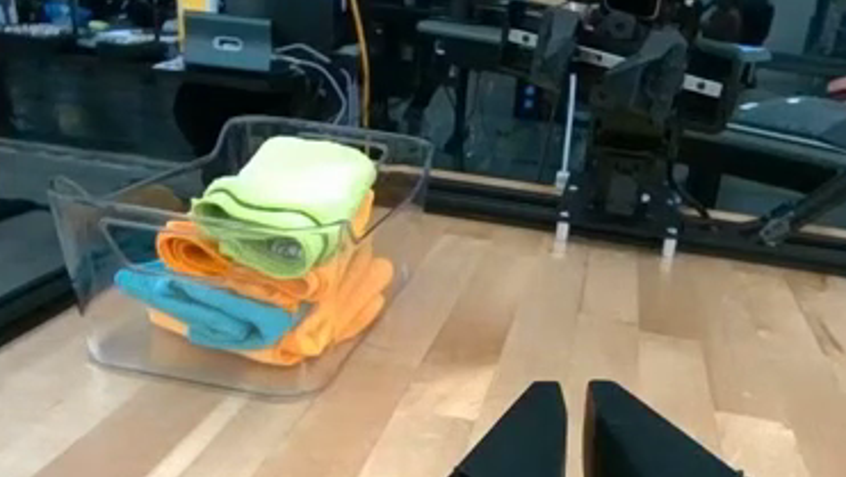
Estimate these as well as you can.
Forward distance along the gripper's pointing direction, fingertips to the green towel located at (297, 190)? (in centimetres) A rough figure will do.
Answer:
33 centimetres.
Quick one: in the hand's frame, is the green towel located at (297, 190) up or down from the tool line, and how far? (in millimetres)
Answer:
38 millimetres down.
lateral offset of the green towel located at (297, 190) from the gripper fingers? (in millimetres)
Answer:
135 millimetres to the left.
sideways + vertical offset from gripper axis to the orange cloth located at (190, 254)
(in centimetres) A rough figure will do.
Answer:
19 centimetres to the left and 7 centimetres down.
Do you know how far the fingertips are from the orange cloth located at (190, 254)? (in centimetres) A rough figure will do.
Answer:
36 centimetres.
